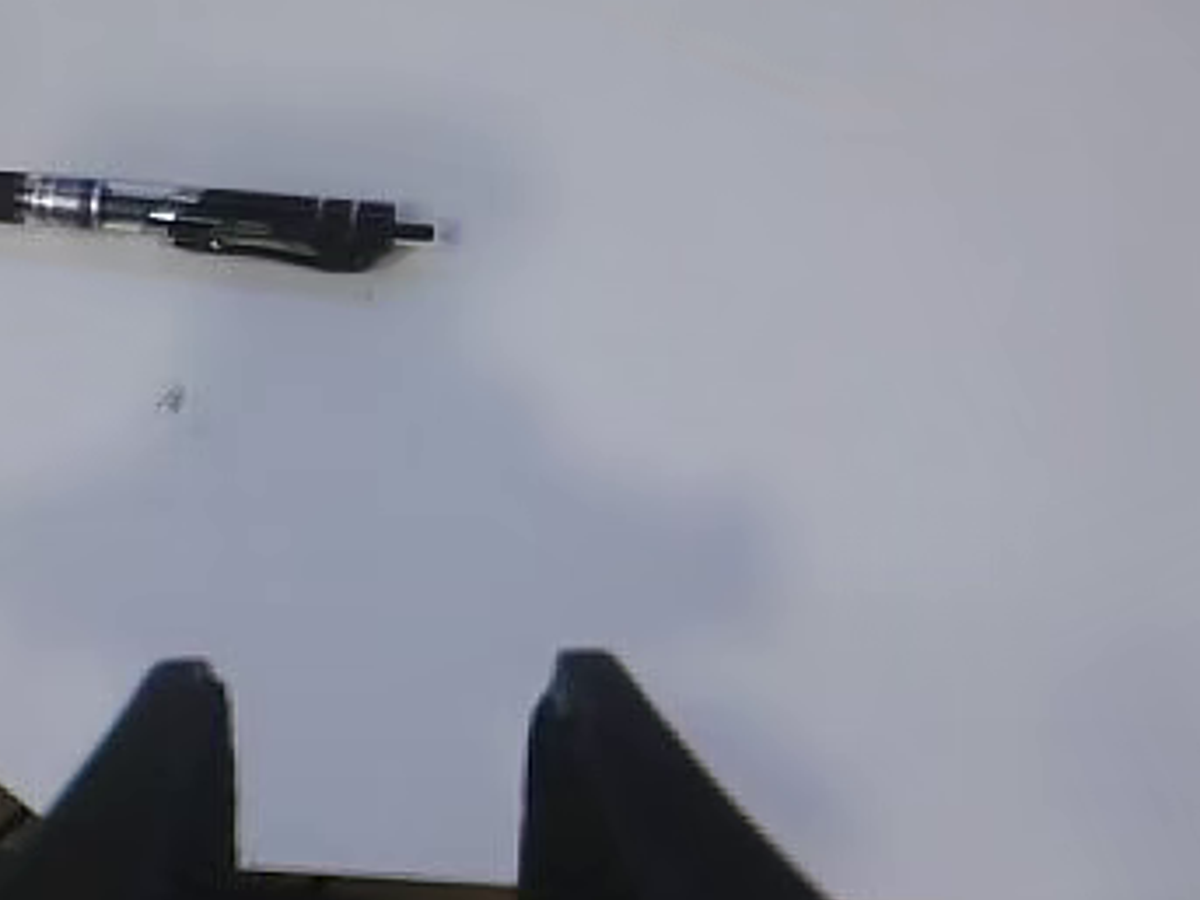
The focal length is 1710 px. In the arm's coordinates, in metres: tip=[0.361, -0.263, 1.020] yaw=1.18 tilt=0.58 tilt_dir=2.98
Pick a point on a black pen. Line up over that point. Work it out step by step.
Black pen: pixel (334, 236)
Going straight down, the gripper lands at: (511, 622)
Gap right in the image ~ -0.037 m
Gap up in the image ~ 0.083 m
Image right, in the arm's axes = (cos(yaw), sin(yaw)) = (cos(1.18), sin(1.18)) = (0.381, 0.925)
Image up, in the arm's axes = (-sin(yaw), cos(yaw)) = (-0.925, 0.381)
Move = gap right * image right + gap up * image up = -0.037 * (0.381, 0.925) + 0.083 * (-0.925, 0.381) = (-0.091, -0.003) m
Target = tip + move = (0.361, -0.263) + (-0.091, -0.003) = (0.270, -0.266) m
Distance to move = sqrt((-0.091)**2 + (-0.003)**2) = 0.091 m
Already lined up (within 0.02 m)? 0.091 >= 0.02, so no
